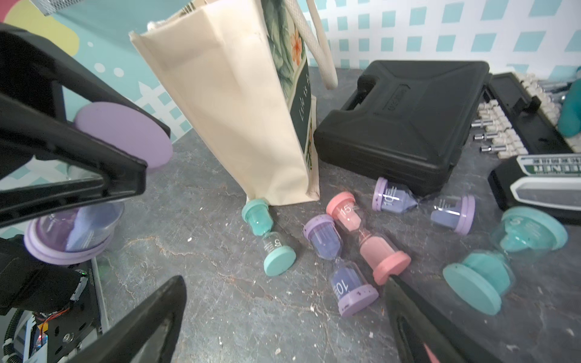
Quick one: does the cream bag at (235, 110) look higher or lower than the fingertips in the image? The cream bag at (235, 110) is higher in the image.
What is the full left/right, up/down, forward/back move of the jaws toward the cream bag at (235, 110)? 6.2 cm left, 4.5 cm up and 18.6 cm forward in the gripper frame.
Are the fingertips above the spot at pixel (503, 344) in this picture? Yes.
